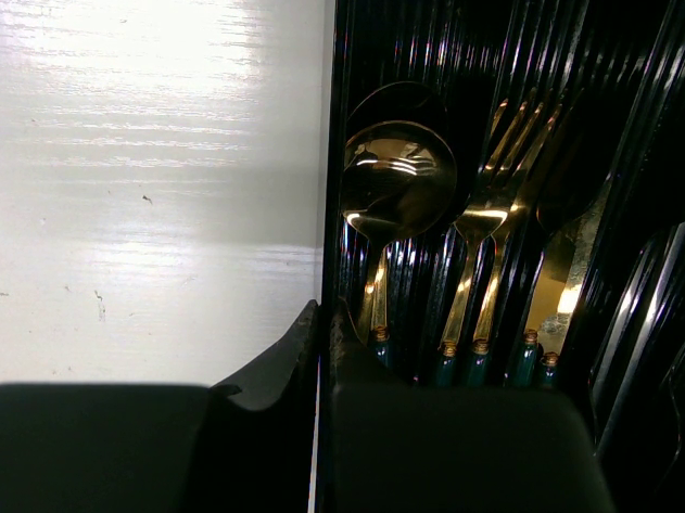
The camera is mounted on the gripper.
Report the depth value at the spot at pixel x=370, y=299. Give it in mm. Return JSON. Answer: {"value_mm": 176}
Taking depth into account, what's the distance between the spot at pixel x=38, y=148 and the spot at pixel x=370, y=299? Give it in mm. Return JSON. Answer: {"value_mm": 132}
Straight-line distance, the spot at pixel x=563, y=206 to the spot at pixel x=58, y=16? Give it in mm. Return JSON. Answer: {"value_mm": 186}
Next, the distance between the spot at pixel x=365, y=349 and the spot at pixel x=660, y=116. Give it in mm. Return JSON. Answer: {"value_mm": 144}
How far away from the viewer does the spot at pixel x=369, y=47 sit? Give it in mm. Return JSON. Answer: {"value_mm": 140}
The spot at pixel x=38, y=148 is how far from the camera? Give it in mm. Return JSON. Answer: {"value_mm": 146}
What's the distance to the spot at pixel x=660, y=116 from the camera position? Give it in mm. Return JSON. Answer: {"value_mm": 155}
